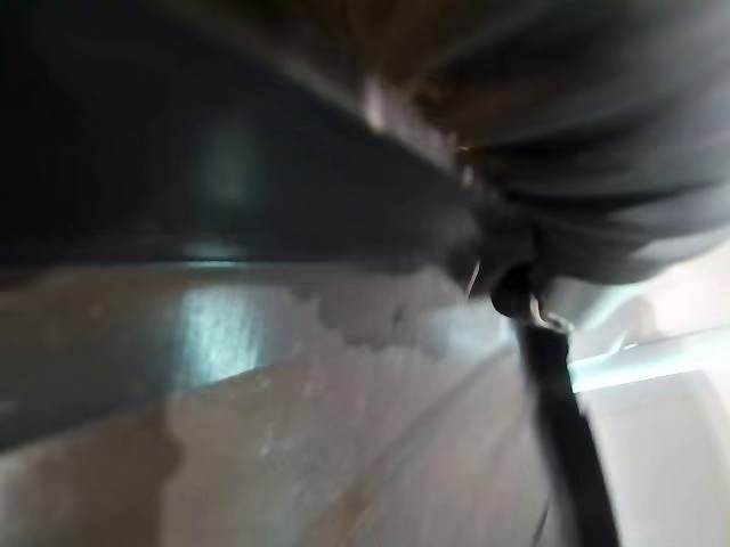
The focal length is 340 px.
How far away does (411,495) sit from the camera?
3.04 inches

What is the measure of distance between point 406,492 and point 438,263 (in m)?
0.06

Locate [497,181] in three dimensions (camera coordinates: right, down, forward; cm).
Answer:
(2.6, -2.2, 7.2)

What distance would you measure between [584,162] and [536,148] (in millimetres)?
11

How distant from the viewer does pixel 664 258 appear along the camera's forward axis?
0.08 metres

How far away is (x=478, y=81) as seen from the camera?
0.07 meters

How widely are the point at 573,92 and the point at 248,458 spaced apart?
8.4 cm

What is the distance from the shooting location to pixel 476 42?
0.213 ft

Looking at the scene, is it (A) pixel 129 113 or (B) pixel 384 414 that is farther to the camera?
(B) pixel 384 414

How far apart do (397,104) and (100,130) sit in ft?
0.16

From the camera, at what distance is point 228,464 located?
0.05 m

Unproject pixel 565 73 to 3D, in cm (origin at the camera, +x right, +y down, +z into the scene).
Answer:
(3.5, -3.9, 6.4)

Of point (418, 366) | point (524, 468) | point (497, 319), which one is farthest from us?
point (497, 319)

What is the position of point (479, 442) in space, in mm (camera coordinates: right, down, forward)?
(32, 49, 107)

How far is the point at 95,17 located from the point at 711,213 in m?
0.17

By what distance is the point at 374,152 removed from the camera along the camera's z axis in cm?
6.8

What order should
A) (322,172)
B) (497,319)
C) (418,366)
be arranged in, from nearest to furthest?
(322,172) < (418,366) < (497,319)

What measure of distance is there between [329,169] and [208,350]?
1.44 inches

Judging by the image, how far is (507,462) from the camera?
119 mm

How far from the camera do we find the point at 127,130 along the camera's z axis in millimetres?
41

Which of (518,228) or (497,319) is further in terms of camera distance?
(497,319)

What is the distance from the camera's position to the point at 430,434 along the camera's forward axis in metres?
0.09
